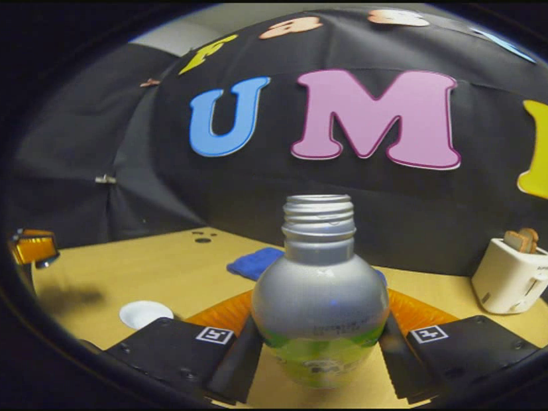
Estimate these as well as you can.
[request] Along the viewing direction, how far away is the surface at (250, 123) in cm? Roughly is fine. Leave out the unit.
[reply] 48
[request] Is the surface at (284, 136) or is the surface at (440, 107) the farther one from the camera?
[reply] surface at (284, 136)
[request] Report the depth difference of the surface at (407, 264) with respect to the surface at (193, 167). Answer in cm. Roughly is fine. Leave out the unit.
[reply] -27
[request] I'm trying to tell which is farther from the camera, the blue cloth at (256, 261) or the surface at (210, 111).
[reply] surface at (210, 111)
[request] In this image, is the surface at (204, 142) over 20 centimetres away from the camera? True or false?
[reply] True.
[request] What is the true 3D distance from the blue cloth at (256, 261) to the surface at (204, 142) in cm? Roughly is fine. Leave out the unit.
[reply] 43
